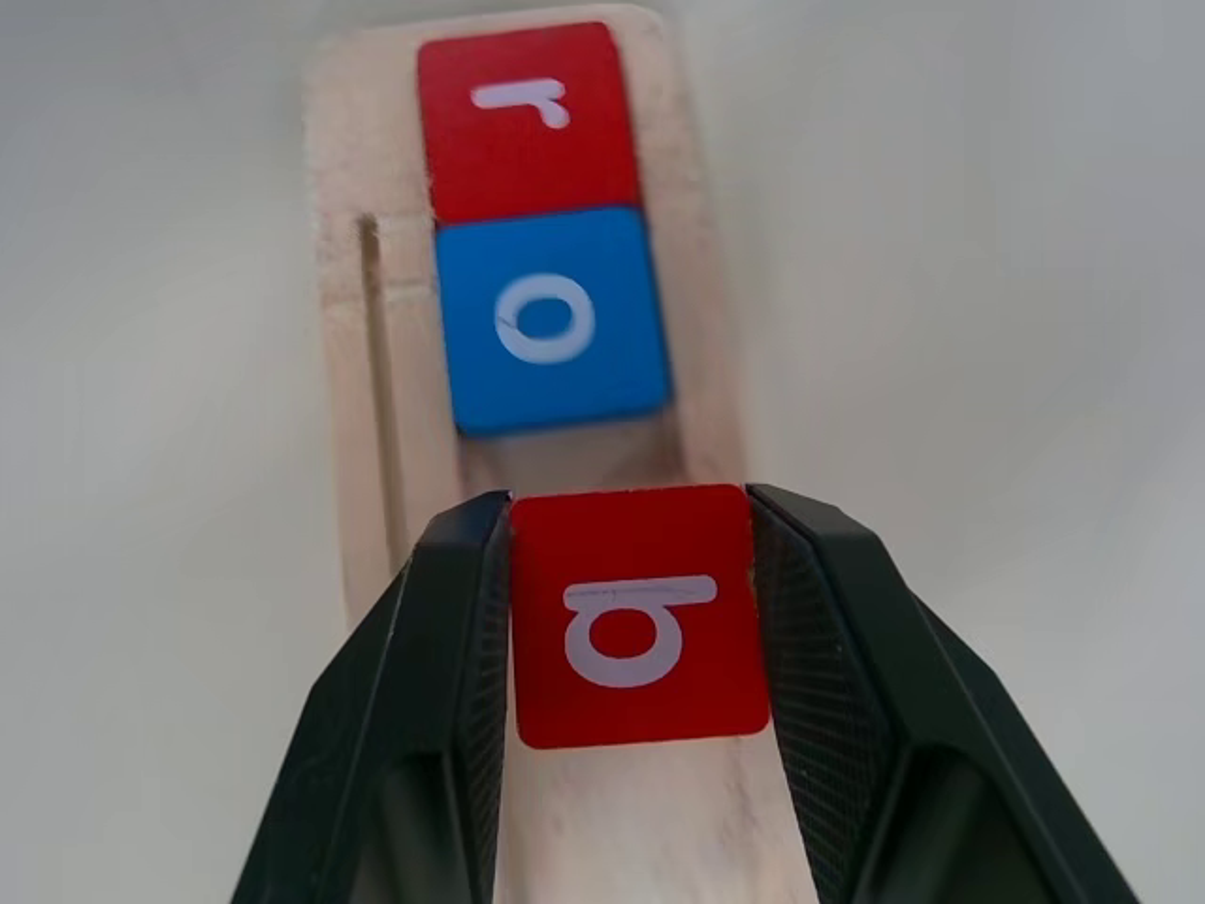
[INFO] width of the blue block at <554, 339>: 3 centimeters
